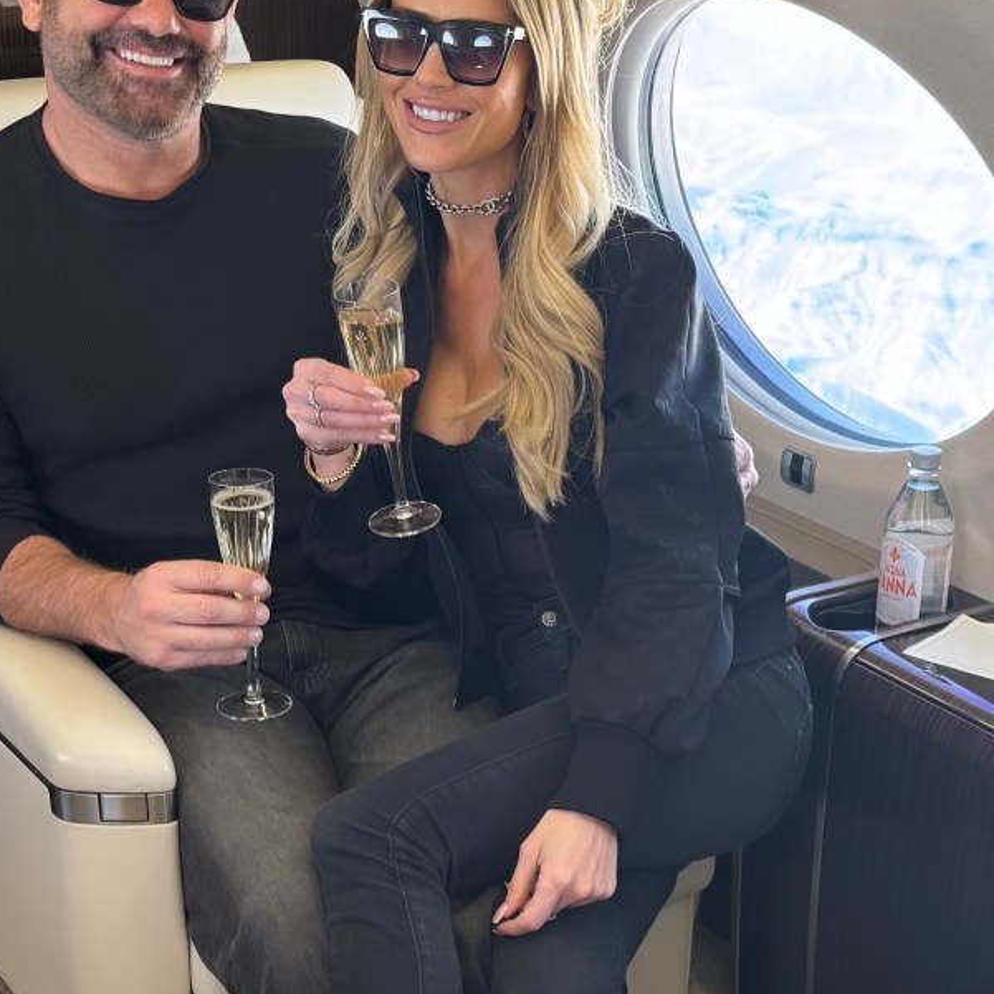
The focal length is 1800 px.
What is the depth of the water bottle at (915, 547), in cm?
229.9
